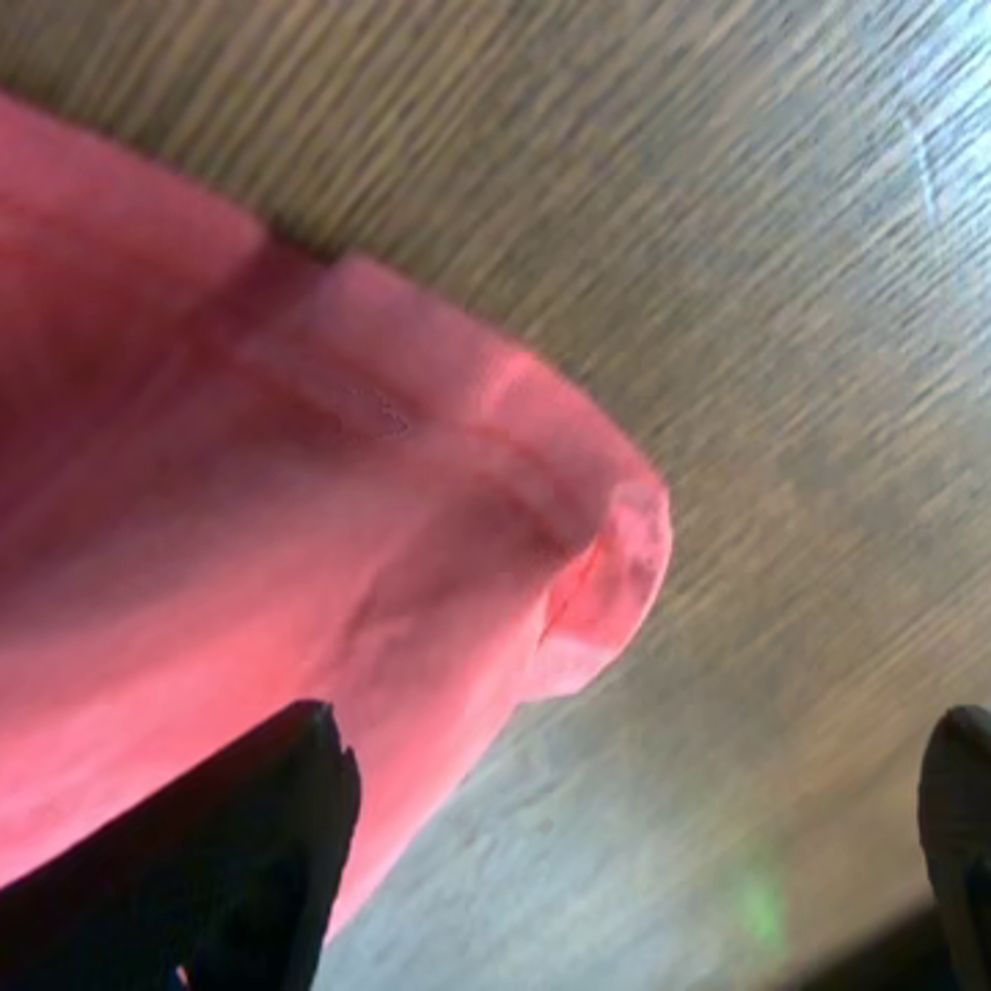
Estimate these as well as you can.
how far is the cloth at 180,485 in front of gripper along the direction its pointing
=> about 2.0 in
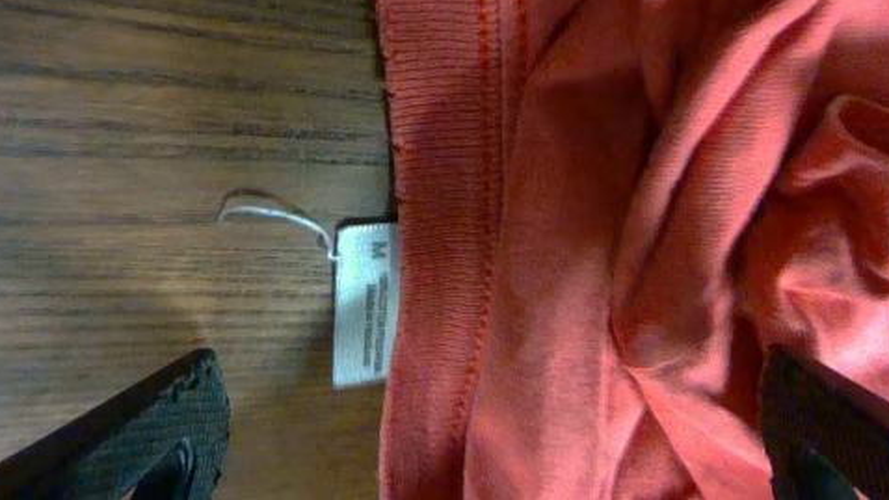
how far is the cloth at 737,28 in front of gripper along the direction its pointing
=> about 0.6 in
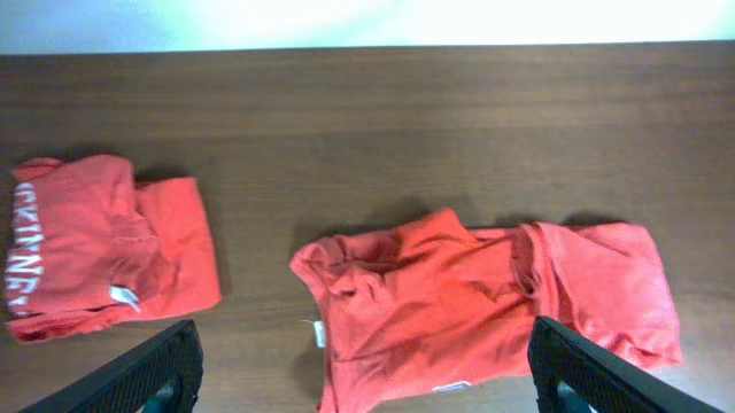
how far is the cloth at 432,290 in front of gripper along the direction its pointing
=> about 11.9 in
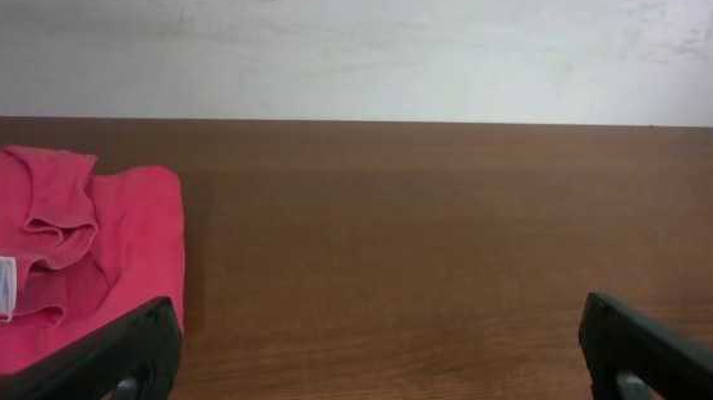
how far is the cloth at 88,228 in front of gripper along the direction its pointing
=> about 7.4 in
